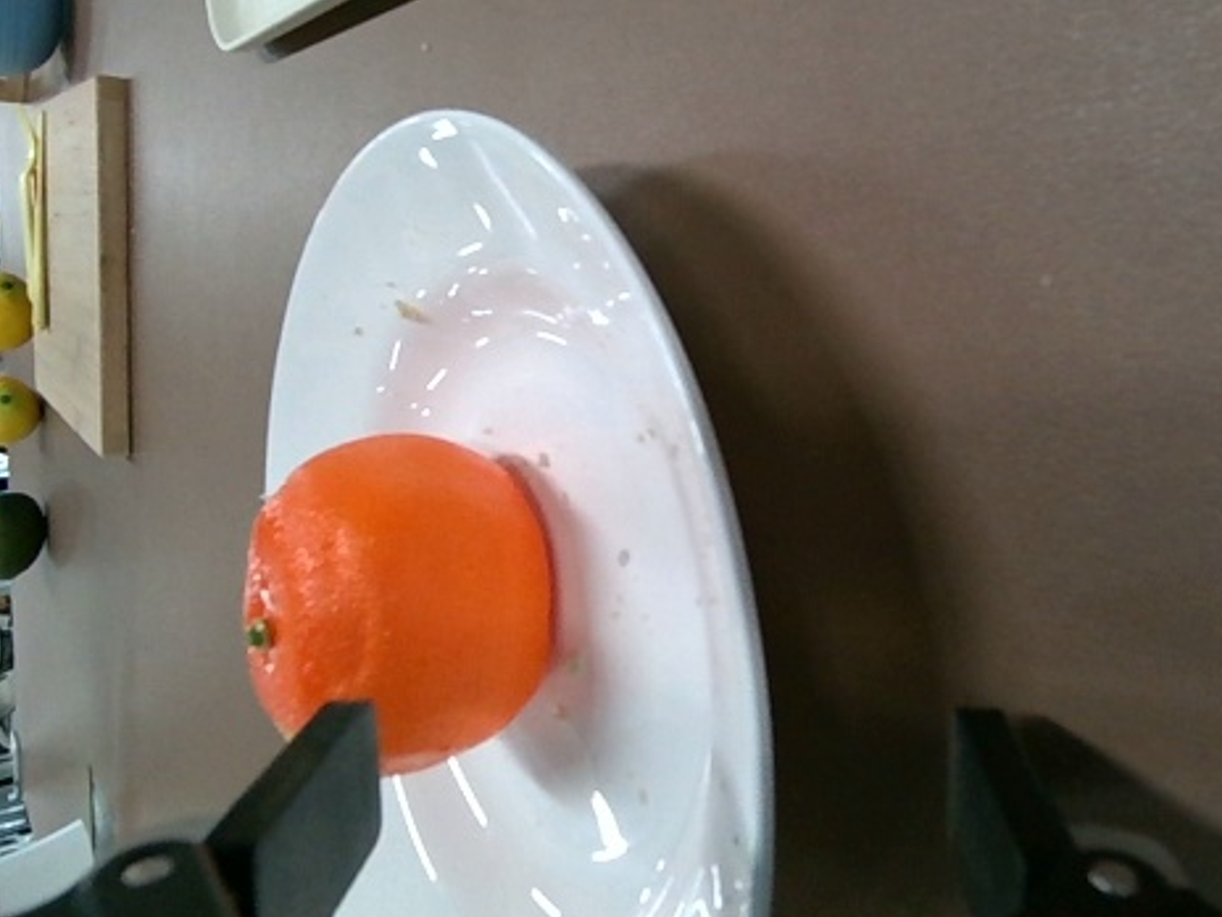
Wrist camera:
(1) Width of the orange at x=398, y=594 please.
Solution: Width-wise, the orange at x=398, y=594 comes in at 6.6 centimeters.
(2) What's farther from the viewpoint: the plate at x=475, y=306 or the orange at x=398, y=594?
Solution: Given the plate at x=475, y=306 and the orange at x=398, y=594, the farther one from the lens is the plate.
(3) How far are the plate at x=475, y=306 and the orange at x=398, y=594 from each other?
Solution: Measured in 3D, the distance from the plate at x=475, y=306 to the orange at x=398, y=594 is 7.2 centimeters.
